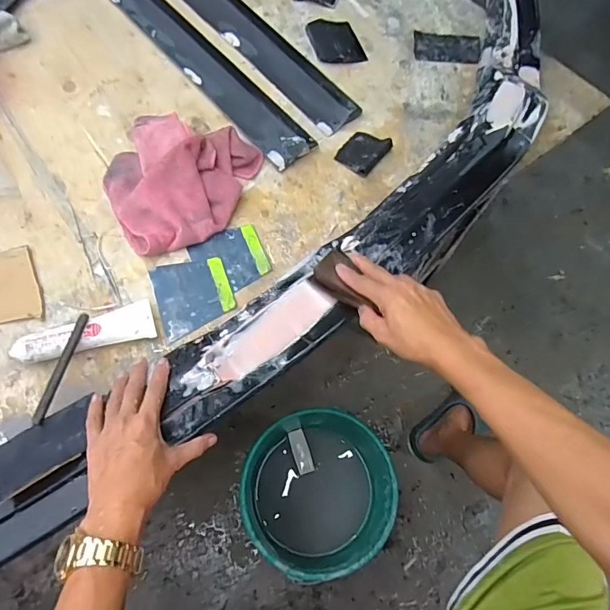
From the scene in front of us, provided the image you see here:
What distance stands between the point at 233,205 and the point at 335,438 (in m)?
0.550

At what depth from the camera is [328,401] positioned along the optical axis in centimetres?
111.8

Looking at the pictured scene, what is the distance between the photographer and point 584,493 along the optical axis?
0.320 metres

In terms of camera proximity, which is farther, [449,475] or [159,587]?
[449,475]

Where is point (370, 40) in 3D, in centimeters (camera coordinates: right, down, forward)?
(11.7, -47.3, 78.4)

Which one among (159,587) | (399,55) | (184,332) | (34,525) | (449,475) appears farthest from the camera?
(449,475)

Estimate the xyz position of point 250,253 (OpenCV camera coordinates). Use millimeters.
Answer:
(-76, -72, 615)

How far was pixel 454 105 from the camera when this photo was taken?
0.722 meters

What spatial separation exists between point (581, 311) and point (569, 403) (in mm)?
272

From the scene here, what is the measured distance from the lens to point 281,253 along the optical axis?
0.617m

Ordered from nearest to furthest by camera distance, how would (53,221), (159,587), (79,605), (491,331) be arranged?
1. (79,605)
2. (53,221)
3. (159,587)
4. (491,331)

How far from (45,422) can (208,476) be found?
0.613m

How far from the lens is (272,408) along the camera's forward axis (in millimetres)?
1095

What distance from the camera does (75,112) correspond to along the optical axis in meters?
0.715

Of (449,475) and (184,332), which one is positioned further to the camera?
(449,475)

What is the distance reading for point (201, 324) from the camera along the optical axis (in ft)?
1.899

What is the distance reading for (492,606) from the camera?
499 millimetres

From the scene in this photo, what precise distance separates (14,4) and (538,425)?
1077 mm

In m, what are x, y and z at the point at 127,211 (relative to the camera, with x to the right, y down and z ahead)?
(-0.250, -0.132, 0.618)

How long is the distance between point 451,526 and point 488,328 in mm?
511

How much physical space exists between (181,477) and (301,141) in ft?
2.560

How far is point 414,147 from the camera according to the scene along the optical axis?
0.690 m

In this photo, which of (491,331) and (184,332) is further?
(491,331)
